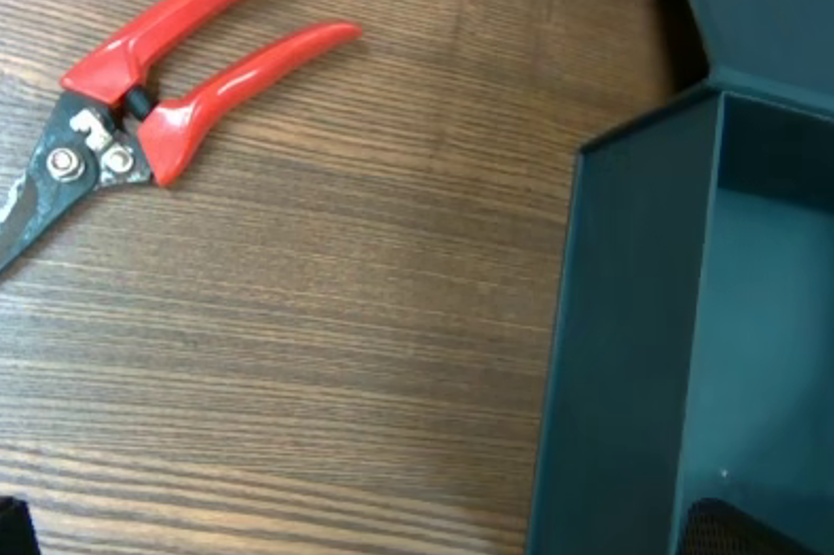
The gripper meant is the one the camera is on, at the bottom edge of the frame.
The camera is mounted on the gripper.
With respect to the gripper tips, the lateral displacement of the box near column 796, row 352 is nineteen centimetres right.
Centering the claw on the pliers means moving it eight centimetres left and one centimetre up.
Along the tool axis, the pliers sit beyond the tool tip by seventeen centimetres.
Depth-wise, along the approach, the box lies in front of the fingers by nineteen centimetres.
